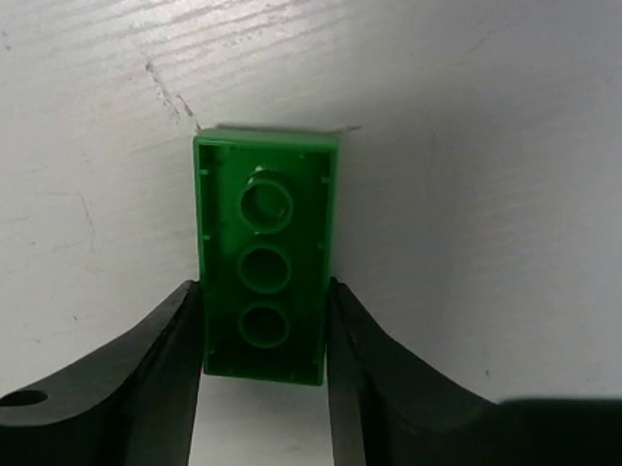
[request] Judging by the image, how wide do you think the small green lego at (x=266, y=182) is? Tell me briefly.
[reply] To grasp the small green lego at (x=266, y=182), the gripper must open about 3.1 centimetres.
